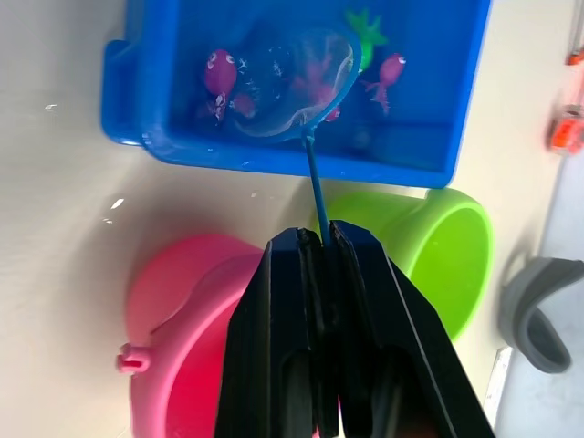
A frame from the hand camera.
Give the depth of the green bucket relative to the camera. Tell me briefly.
Somewhere near 20 centimeters.
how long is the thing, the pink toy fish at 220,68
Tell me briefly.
3 centimeters or so.
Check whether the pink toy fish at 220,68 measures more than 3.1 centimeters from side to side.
no
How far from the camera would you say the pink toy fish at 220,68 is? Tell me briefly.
18 centimeters.
